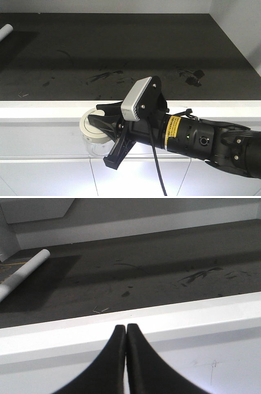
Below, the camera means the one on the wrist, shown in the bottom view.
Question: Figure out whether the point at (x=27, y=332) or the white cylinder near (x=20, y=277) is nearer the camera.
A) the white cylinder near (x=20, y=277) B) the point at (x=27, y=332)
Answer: B)

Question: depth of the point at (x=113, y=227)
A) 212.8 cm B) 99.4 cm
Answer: B)

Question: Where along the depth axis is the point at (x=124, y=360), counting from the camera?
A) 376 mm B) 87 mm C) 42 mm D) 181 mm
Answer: B)

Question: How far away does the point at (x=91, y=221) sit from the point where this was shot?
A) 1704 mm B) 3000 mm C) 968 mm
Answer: C)

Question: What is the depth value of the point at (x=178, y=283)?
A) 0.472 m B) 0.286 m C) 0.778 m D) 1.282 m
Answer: A)

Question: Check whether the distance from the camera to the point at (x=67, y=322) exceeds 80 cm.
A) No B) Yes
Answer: A)

